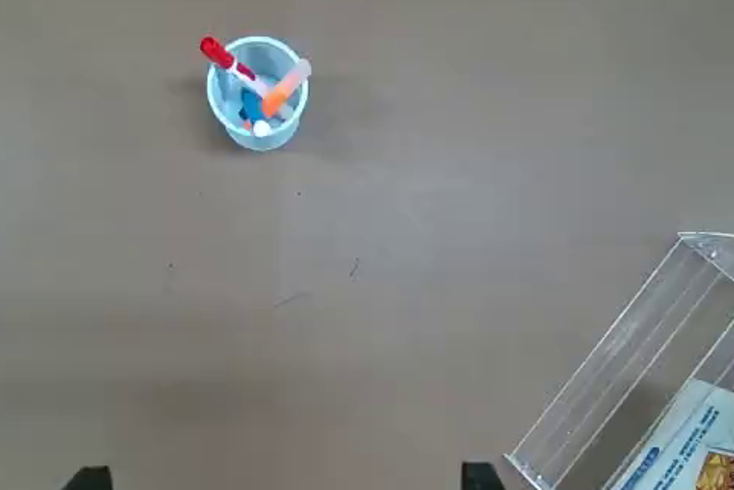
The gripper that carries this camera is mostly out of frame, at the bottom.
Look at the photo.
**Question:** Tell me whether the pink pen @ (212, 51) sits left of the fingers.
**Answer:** Yep

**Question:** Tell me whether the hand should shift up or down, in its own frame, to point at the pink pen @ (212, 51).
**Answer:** Up

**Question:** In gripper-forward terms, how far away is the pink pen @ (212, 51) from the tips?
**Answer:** About 14 in

